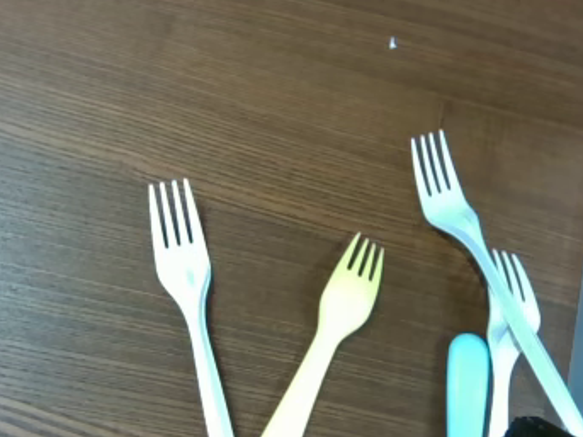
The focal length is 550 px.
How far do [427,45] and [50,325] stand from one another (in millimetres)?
264

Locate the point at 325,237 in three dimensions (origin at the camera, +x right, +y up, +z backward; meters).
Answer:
(0.017, -0.010, -0.294)

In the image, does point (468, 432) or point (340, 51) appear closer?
point (468, 432)

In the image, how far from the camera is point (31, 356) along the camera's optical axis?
0.248 m

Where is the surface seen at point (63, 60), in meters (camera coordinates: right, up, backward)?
(-0.123, 0.085, -0.293)

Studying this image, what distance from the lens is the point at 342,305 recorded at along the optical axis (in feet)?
0.905

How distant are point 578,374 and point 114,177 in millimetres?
262

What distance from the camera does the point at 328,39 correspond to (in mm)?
329

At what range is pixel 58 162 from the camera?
277mm

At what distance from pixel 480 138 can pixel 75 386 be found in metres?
0.257

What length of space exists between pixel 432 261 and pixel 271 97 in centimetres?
12.5

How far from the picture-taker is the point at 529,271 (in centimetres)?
31.2

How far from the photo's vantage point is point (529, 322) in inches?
11.19

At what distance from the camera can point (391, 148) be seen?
317 millimetres

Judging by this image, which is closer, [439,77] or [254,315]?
[254,315]

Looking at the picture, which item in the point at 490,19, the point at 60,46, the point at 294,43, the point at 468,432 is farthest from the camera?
the point at 490,19

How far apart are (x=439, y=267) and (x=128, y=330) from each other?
16.5cm

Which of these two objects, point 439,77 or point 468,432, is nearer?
point 468,432

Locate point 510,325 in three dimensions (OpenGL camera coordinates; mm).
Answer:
(108, -54, -280)

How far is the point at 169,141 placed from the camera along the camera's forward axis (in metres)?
0.292

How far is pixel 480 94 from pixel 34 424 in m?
0.300

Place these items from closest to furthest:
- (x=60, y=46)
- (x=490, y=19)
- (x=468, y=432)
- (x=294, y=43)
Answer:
(x=468, y=432), (x=60, y=46), (x=294, y=43), (x=490, y=19)

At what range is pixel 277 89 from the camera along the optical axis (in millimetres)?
313
